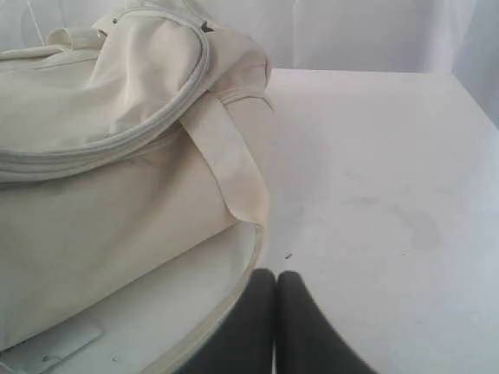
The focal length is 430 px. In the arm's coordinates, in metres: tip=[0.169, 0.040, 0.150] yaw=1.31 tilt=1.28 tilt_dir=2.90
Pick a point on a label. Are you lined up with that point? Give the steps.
Label: pixel (48, 372)
Spot straight below the gripper: below the image
Offset right in the image ≈ -0.151 m
Offset up in the image ≈ 0.072 m
Image right, in the arm's axes = (cos(yaw), sin(yaw)) = (cos(1.31), sin(1.31)) = (0.258, 0.966)
Image up, in the arm's axes = (-sin(yaw), cos(yaw)) = (-0.966, 0.258)
Move = offset right × image right + offset up × image up = -0.151 × (0.258, 0.966) + 0.072 × (-0.966, 0.258) = (-0.109, -0.127) m
Target = tip + move = (0.169, 0.040) + (-0.109, -0.127) = (0.060, -0.087) m
Distance to move = √((-0.109)² + (-0.127)²) = 0.167 m
Lined up (within 0.02 m)? 0.167 ≥ 0.02, so no
